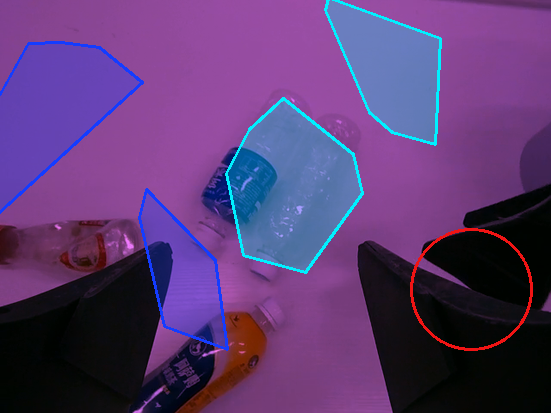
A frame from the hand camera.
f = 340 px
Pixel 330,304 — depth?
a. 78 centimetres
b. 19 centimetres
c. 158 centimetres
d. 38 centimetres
d
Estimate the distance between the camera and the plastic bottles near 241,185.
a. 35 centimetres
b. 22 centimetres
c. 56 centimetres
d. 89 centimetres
a
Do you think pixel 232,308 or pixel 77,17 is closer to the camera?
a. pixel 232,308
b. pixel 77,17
a
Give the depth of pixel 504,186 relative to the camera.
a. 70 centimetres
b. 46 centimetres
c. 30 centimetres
b
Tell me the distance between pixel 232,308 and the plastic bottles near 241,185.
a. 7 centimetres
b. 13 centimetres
b
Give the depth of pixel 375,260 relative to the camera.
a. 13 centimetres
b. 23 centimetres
a
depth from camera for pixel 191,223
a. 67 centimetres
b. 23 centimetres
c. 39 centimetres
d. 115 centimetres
c
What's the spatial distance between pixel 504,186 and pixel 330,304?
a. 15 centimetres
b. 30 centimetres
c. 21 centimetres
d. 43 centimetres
b
